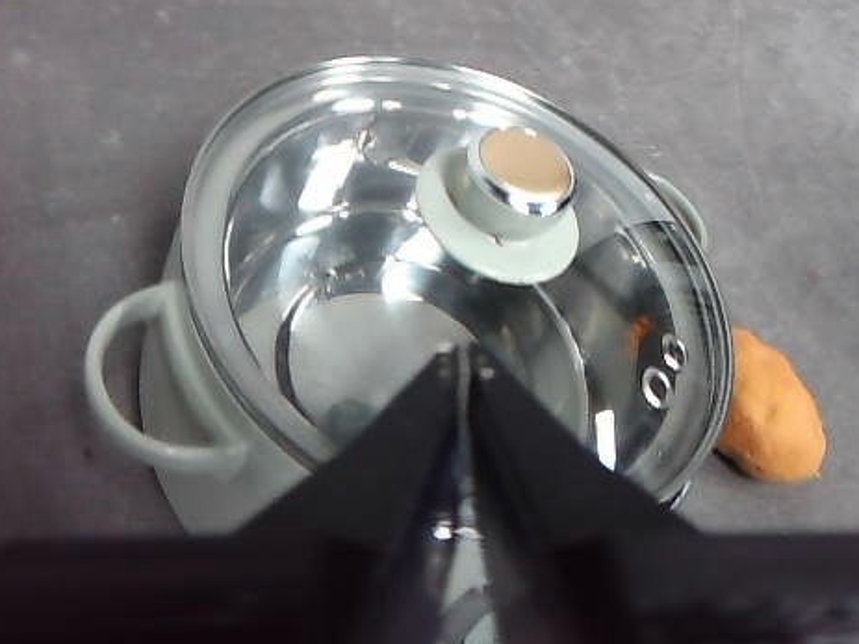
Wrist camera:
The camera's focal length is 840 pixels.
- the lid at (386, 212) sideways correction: Left 0.042 m
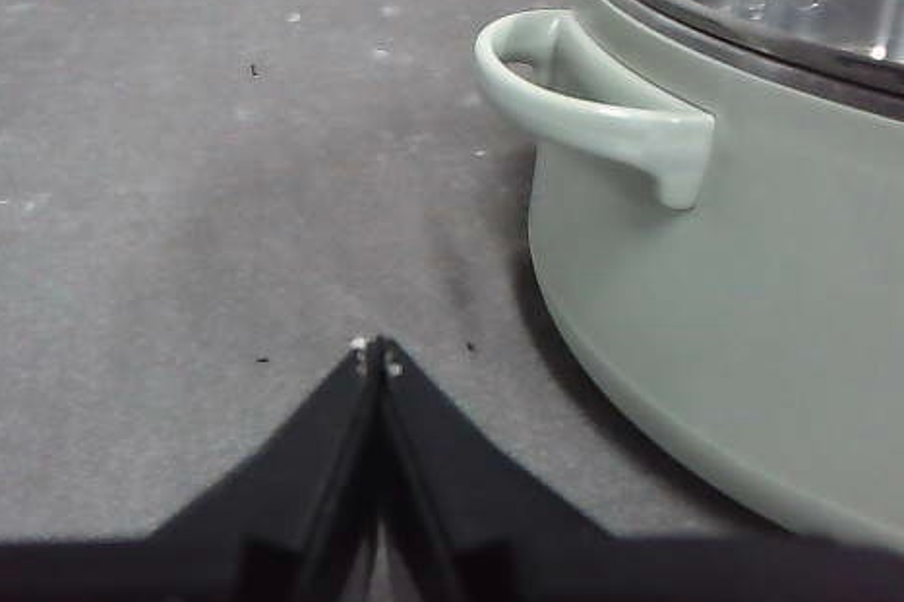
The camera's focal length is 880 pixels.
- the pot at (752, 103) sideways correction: Right 0.080 m
